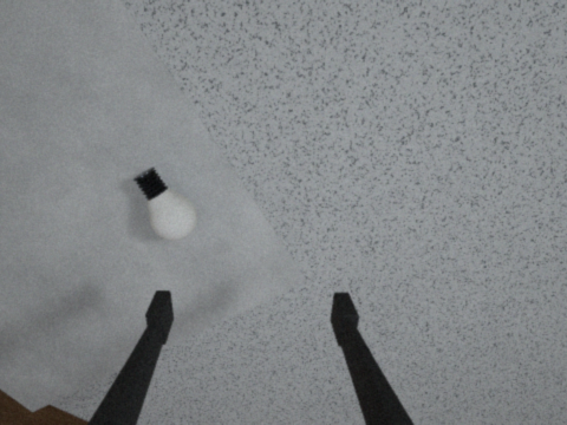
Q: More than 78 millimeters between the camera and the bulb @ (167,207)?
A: yes
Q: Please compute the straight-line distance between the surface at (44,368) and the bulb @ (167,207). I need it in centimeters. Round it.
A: 20 centimeters
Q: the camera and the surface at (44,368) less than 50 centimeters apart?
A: yes
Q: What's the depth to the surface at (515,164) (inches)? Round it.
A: 8 inches
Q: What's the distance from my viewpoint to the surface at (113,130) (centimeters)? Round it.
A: 16 centimeters
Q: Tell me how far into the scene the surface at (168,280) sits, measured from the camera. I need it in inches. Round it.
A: 8 inches
